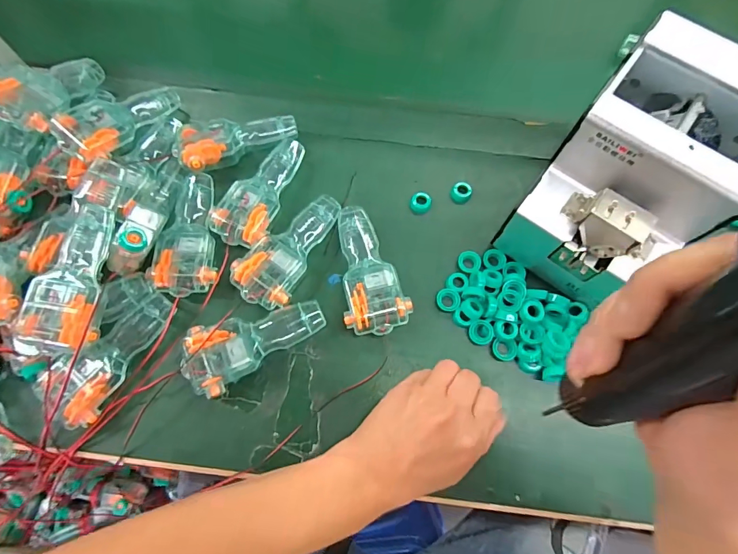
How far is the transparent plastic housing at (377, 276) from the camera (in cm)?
39.2
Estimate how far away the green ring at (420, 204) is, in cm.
42.8
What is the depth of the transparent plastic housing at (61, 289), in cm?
34.9
